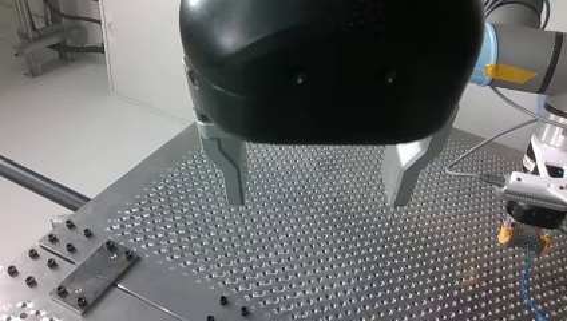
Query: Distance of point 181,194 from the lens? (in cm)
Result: 64.4 cm
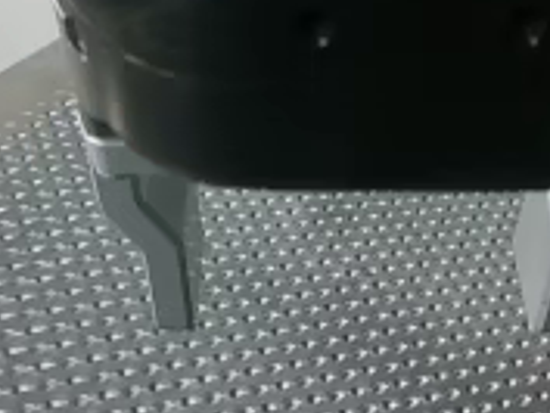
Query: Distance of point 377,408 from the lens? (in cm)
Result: 53.3 cm
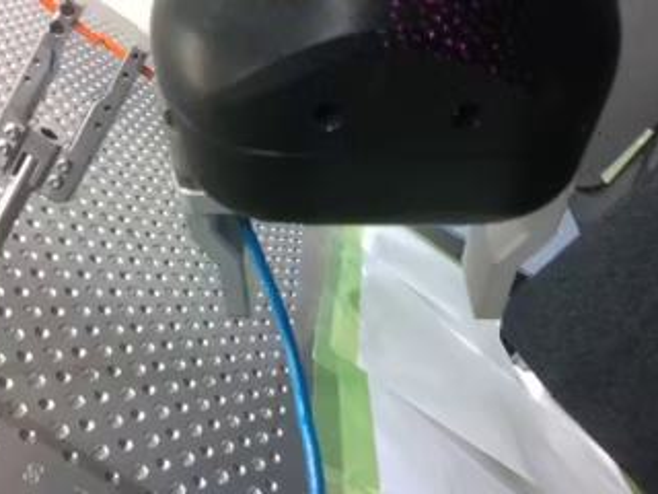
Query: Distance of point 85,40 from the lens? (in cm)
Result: 64.8 cm
